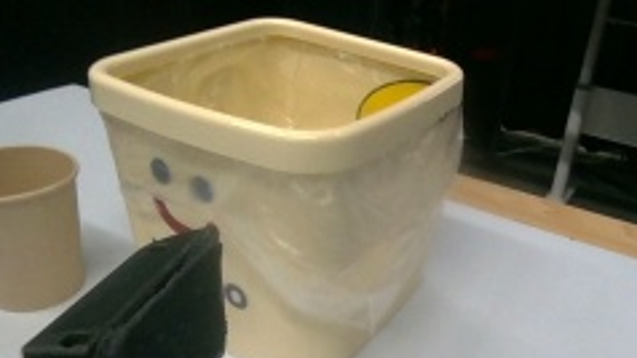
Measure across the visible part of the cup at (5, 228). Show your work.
Actual span ≈ 9.9 cm
Opposite edges: (0, 148), (12, 310)
Span in the image = √((12 − 0)² + (310 − 148)²) = 162 px
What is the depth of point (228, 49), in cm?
36.7
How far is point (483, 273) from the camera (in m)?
0.424
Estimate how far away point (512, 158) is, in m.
2.157
